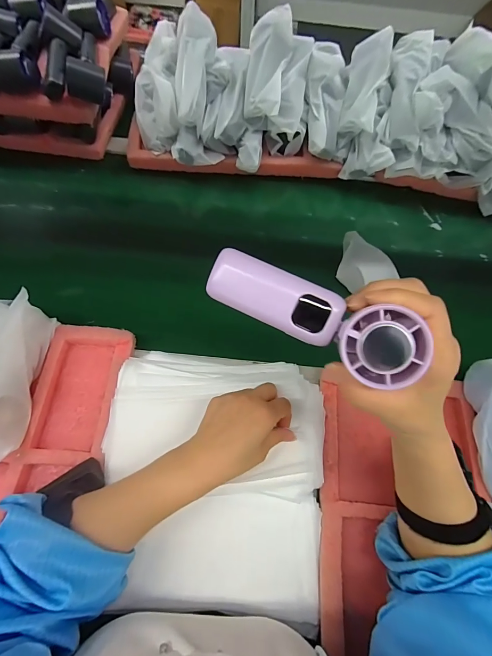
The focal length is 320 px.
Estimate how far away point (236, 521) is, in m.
0.348
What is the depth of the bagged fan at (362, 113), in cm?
57.0
